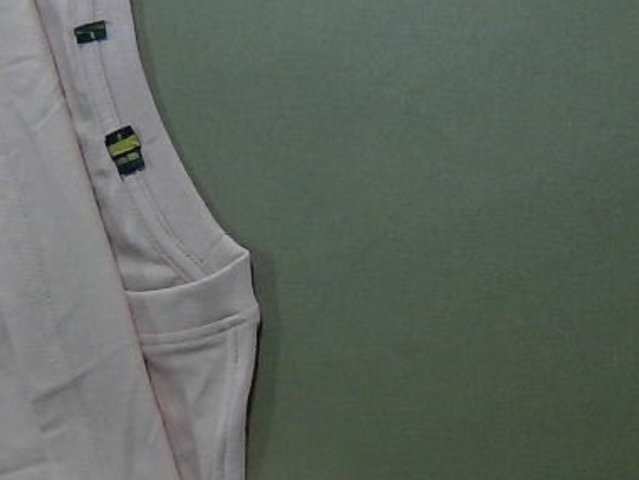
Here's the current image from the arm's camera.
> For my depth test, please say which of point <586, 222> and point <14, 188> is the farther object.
point <14, 188>
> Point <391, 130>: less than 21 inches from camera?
yes
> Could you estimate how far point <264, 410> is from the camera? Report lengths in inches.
around 10.8 inches
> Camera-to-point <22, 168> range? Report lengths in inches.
around 11.7 inches
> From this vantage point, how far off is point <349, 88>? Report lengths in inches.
around 11.1 inches
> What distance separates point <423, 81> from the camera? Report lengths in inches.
around 10.8 inches
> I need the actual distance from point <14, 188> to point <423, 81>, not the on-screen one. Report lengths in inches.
around 6.3 inches
